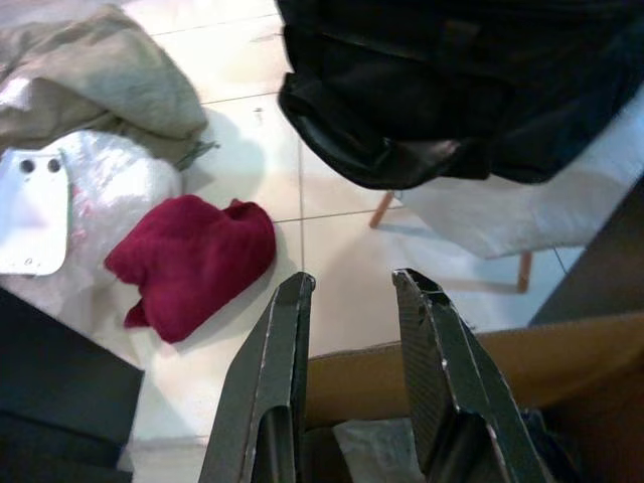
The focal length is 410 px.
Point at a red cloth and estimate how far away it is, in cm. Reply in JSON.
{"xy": [193, 254], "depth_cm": 84.3}
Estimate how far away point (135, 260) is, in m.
0.837
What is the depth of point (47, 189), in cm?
83.0
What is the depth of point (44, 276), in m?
0.803
